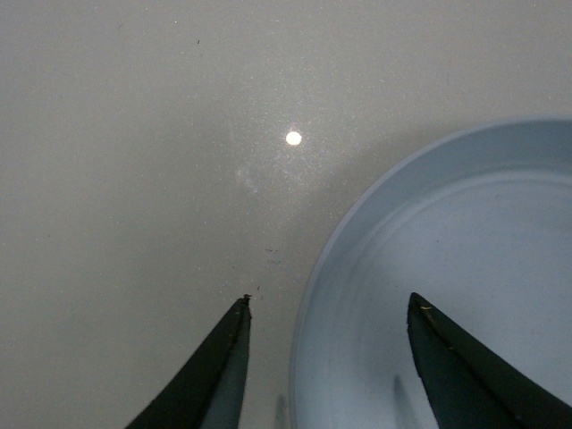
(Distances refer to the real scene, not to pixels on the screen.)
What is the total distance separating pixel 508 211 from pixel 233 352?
13.4 centimetres

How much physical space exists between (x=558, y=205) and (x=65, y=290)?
230 millimetres

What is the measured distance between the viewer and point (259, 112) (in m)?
0.184

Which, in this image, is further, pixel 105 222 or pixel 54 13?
pixel 54 13

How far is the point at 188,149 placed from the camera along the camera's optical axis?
0.184 metres

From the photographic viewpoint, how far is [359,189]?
0.548 ft

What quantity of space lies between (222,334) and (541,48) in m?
0.208

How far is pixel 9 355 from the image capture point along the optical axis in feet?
0.549

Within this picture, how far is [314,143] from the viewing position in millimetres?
177

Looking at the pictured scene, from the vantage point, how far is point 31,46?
0.698 feet

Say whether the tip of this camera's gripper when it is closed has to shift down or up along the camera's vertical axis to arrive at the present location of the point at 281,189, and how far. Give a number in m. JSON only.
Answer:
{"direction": "up", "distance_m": 0.036}

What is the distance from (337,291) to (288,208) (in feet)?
0.147

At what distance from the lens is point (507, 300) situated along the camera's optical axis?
145 mm

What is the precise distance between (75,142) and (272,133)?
0.354ft

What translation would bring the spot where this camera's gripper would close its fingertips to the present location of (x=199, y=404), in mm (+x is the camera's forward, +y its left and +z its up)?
(-39, 24, -11)

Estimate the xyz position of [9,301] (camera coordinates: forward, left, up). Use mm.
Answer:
(174, 136, -41)

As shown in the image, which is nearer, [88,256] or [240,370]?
[240,370]

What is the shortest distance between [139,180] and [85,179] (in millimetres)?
31

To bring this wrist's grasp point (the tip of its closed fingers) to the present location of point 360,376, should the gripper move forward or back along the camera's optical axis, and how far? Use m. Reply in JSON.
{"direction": "forward", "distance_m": 0.042}

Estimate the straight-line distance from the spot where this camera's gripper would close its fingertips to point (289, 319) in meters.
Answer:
0.058

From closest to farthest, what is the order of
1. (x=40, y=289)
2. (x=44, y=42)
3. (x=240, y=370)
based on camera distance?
(x=240, y=370), (x=40, y=289), (x=44, y=42)

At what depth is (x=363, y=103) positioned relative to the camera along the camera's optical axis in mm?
180

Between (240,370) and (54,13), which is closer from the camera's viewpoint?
(240,370)

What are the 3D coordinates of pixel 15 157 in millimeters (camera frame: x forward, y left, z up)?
(194, 149, 34)

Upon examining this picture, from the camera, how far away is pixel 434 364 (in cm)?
8.5

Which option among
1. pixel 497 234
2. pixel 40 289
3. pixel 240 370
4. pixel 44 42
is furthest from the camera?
pixel 44 42

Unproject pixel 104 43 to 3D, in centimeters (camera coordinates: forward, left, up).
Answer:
(20.7, 10.7, 10.3)
